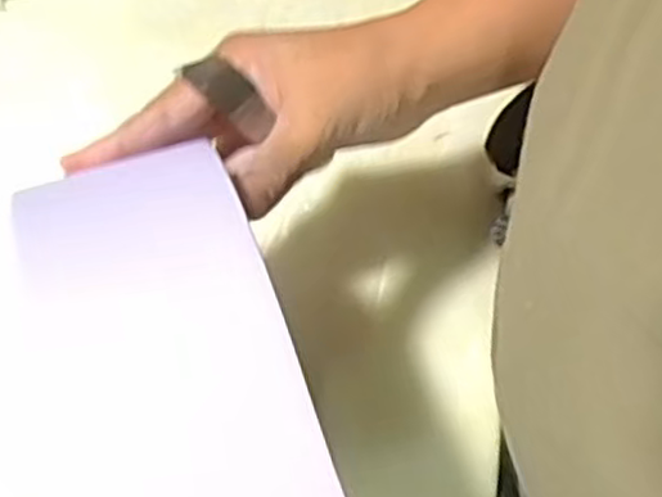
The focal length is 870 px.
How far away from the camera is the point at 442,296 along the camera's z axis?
0.455m

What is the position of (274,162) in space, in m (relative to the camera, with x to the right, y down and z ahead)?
(-0.020, -0.031, 0.311)

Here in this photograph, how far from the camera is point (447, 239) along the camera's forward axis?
0.465 meters

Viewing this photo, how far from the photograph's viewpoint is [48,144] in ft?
1.563

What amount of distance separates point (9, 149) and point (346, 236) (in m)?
0.192

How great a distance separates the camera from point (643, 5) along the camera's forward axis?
0.659ft

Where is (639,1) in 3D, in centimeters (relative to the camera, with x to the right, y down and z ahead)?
(7.3, -5.8, 20.3)

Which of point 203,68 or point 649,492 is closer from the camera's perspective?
point 649,492

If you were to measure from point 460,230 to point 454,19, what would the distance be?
15.8cm

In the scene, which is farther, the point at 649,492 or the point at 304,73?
the point at 304,73

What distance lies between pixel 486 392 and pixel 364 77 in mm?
193

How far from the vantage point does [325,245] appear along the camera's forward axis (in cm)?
45.5

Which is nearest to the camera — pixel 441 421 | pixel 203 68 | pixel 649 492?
pixel 649 492

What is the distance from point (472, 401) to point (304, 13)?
9.08 inches

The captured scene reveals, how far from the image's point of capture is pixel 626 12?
8.18 inches

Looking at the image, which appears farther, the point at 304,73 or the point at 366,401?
the point at 366,401

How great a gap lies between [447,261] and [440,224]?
0.068 ft

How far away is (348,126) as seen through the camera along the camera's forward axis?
324mm

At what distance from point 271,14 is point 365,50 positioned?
0.178 meters

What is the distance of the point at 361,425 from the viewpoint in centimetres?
43.6

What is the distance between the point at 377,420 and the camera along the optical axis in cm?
43.8

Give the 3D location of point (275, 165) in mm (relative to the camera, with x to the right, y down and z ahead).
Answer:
(-20, -30, 311)

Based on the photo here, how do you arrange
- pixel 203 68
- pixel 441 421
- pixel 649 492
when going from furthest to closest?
pixel 441 421, pixel 203 68, pixel 649 492
